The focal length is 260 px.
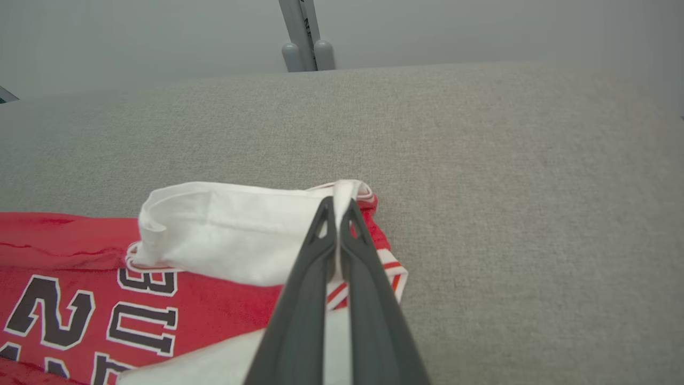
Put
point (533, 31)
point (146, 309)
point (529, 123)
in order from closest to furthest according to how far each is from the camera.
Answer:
1. point (146, 309)
2. point (529, 123)
3. point (533, 31)

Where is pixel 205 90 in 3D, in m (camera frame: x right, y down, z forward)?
(-0.165, -0.121, 0.315)

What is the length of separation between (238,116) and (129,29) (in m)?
0.530

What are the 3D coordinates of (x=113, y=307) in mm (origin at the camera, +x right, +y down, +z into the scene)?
(-160, 84, 176)

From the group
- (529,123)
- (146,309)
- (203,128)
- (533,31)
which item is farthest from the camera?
(533,31)

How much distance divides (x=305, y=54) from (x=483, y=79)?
42.2 cm

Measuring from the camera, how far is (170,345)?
158 mm

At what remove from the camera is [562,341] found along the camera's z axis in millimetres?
141

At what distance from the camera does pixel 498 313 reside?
151 millimetres

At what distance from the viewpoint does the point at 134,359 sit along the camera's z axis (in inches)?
6.15

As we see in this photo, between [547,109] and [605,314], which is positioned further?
[547,109]

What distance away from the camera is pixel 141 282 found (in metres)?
0.181

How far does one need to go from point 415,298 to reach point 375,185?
0.085m

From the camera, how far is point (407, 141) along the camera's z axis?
22.4 cm

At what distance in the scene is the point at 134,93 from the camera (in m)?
0.336

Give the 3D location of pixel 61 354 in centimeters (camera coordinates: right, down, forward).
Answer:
(-19.0, 11.3, 16.2)

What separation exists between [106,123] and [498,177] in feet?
1.370

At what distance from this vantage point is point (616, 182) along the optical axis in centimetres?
18.6

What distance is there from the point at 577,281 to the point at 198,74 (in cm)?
76.9

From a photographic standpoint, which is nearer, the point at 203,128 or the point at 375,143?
the point at 375,143

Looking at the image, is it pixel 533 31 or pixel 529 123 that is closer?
pixel 529 123

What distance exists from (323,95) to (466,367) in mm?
256

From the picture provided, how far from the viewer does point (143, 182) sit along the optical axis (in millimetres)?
234
